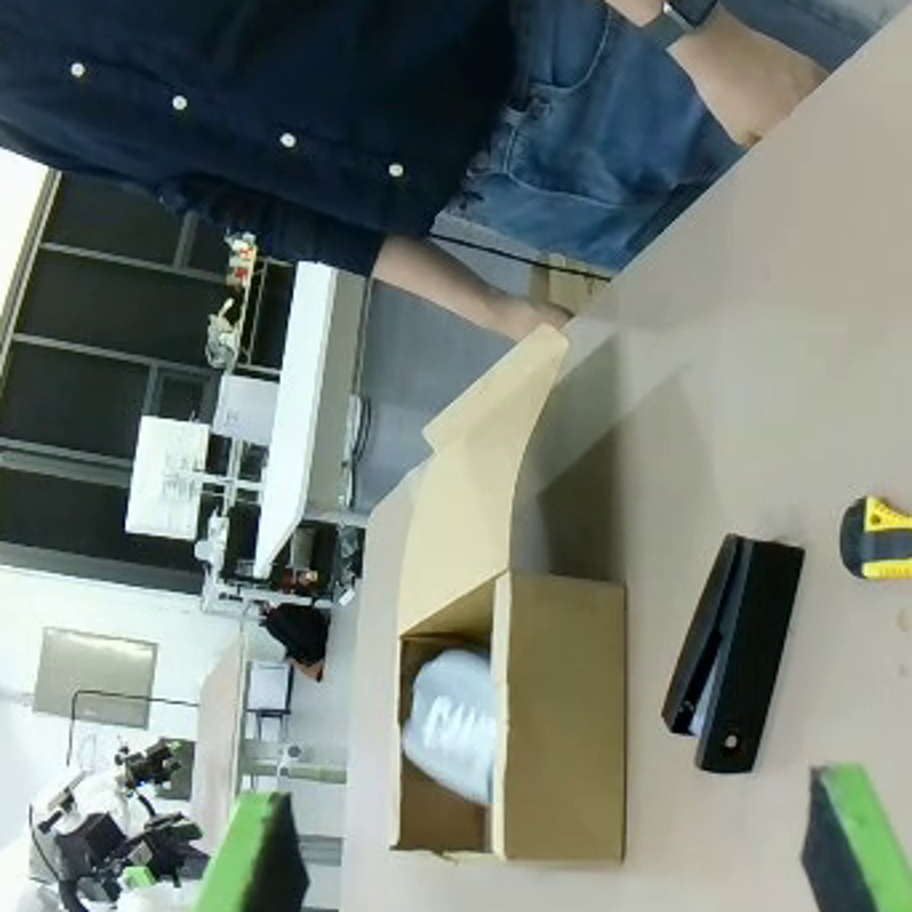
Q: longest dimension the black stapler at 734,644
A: 11.8 cm
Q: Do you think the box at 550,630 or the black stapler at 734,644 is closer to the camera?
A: the black stapler
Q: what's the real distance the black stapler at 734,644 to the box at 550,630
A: 16.2 cm
